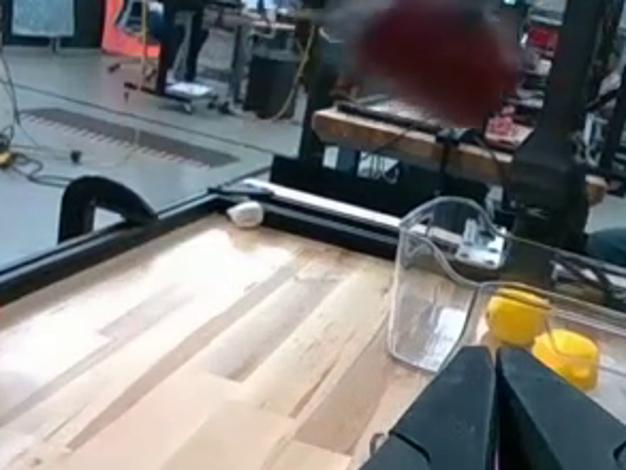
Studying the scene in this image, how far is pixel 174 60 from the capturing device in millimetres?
5225

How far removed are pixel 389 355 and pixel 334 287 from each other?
133mm

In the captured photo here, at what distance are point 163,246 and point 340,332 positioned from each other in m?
0.21

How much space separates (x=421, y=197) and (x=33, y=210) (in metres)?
2.19

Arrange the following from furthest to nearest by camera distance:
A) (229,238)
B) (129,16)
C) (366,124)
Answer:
(129,16), (366,124), (229,238)

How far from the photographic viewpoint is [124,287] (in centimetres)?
59.1

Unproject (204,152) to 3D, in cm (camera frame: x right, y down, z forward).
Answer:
(-68.8, -53.5, 476.6)

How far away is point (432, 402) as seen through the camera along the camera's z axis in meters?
0.08

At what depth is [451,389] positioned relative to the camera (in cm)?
8.5

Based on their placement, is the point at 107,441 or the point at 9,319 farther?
the point at 9,319

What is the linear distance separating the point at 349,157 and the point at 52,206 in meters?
1.94

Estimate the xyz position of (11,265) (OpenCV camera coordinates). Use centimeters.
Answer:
(-22.2, 2.4, 56.6)

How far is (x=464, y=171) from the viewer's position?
1.75 metres

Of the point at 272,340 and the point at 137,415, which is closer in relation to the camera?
the point at 137,415

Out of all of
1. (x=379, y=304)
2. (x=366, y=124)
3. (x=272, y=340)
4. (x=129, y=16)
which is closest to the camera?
(x=272, y=340)

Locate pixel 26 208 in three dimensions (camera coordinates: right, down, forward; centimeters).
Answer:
(-123.7, -11.2, 331.7)

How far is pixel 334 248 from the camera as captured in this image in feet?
2.56

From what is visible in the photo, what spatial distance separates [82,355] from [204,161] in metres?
4.11

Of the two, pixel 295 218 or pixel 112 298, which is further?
pixel 295 218

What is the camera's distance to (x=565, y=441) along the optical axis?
0.228ft

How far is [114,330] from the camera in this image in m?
0.52

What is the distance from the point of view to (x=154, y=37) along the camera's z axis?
203.76 inches

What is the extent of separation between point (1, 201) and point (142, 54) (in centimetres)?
218.3
